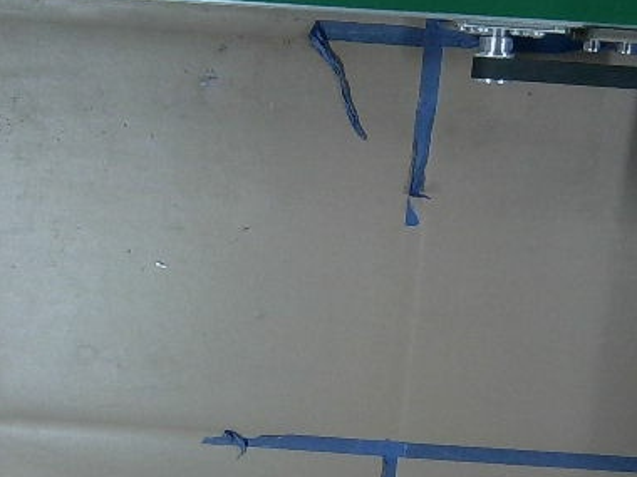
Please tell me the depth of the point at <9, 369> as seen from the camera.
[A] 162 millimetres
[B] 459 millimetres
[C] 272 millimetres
[B] 459 millimetres
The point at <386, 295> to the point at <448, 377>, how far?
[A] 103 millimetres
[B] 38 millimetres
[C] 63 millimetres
[C] 63 millimetres
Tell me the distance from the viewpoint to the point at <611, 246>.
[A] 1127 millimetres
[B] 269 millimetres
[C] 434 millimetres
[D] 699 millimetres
[C] 434 millimetres
